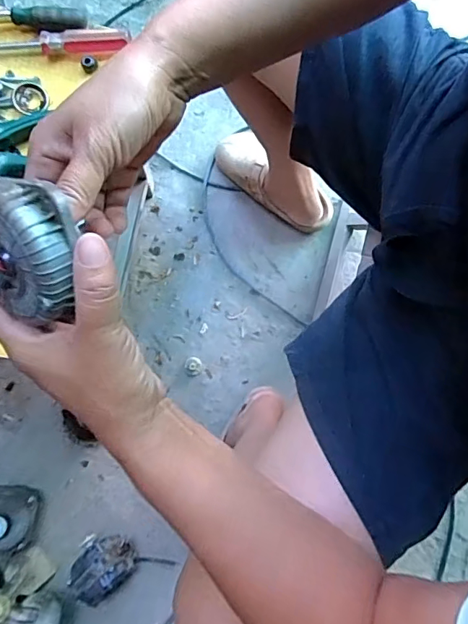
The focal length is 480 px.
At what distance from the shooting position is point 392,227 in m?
0.405

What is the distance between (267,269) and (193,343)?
7.30 inches

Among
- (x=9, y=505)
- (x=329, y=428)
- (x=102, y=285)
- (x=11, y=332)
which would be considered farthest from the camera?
(x=9, y=505)

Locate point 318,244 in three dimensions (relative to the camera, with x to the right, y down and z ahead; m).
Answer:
(0.154, -0.129, 0.863)

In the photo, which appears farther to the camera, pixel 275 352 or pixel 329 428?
pixel 275 352

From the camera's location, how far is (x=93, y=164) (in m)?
0.253

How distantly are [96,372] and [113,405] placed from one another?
0.022 metres

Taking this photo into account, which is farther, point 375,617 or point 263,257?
point 263,257

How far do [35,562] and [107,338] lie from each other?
28.11 inches

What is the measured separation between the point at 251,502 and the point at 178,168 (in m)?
0.702

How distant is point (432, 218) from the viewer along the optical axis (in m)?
0.377

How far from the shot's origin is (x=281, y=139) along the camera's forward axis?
683mm

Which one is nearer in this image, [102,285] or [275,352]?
[102,285]

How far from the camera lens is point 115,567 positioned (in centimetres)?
76.7

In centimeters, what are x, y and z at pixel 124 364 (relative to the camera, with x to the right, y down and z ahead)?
(-6.0, 2.6, 26.8)

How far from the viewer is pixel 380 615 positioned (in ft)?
0.991

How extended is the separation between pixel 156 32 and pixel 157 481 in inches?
10.06

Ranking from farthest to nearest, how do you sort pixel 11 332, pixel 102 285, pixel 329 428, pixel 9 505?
pixel 9 505
pixel 329 428
pixel 11 332
pixel 102 285

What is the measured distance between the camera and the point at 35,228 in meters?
0.236

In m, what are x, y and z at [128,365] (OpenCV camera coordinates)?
(-0.058, 0.027, 0.269)

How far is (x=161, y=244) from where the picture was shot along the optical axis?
86.7 cm

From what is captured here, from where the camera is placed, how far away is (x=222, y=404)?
2.819 ft

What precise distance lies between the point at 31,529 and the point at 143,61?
76.8cm
